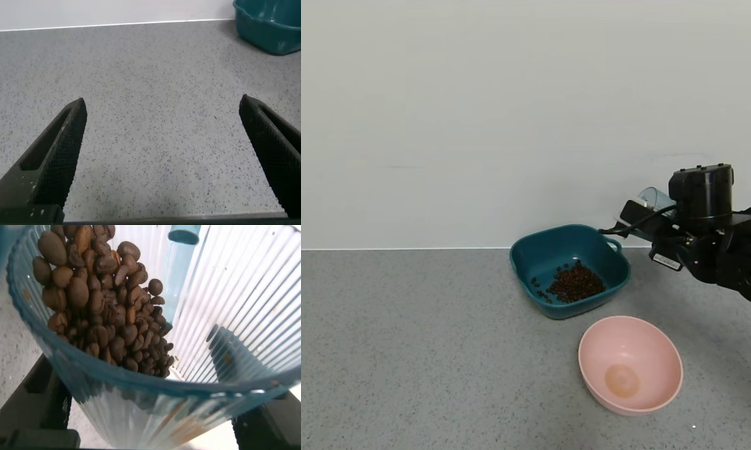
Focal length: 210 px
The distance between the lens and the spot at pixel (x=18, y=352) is 223 millimeters.
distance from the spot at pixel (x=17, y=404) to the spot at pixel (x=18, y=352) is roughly 186 millimeters
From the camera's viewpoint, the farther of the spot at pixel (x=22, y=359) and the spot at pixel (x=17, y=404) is the spot at pixel (x=22, y=359).
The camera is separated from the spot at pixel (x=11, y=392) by 217 millimeters.
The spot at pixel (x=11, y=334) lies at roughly 216 millimeters from the camera.
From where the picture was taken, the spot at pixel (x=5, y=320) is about 210 millimeters away.
